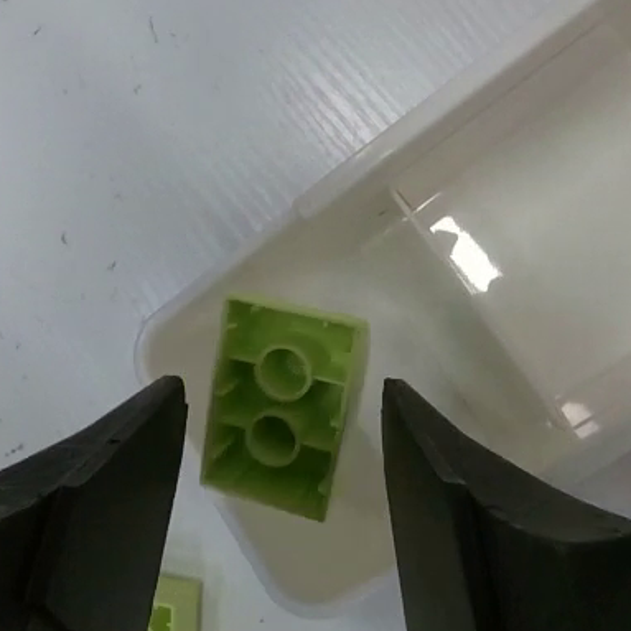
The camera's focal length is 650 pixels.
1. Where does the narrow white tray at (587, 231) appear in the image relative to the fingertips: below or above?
above
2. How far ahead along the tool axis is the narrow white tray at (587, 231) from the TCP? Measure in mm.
71 millimeters
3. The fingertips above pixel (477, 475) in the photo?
yes
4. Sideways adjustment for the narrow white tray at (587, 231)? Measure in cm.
9.5 centimeters to the right
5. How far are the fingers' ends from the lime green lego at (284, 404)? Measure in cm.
1.6 centimeters
